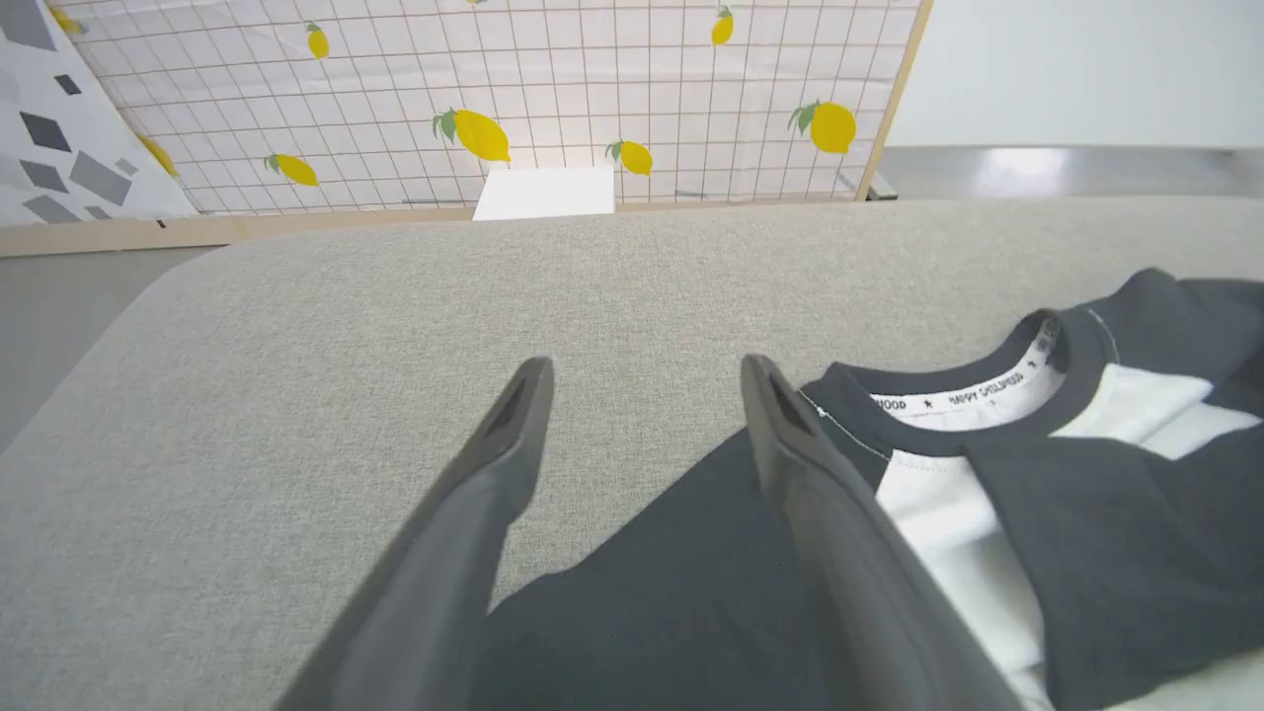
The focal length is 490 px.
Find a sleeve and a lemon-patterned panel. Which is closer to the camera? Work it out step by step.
Sleeve: at (681, 593), depth ≈ 17.8 cm
Lemon-patterned panel: at (592, 90), depth ≈ 75.9 cm
Compare the depths: 17.8 < 75.9
Answer: sleeve
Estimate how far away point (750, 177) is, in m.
0.871
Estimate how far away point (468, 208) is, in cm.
91.1
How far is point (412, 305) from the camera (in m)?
0.305
